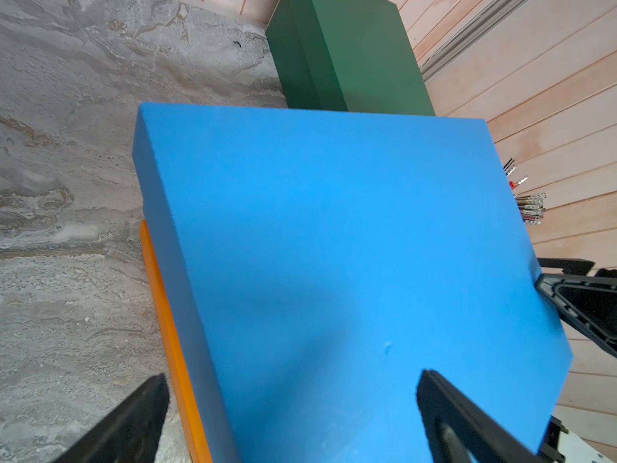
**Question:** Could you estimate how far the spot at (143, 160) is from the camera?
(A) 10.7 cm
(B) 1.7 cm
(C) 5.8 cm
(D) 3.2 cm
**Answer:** (A)

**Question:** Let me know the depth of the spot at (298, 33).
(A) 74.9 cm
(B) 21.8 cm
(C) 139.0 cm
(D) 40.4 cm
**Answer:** (D)

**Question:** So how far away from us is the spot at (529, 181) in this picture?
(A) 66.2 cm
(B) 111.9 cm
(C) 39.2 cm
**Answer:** (A)

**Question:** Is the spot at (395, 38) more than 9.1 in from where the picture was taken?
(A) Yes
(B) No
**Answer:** (A)

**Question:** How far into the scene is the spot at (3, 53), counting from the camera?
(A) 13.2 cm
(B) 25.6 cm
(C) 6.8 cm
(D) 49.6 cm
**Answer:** (B)

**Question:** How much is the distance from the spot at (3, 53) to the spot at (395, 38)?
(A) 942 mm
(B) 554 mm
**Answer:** (B)

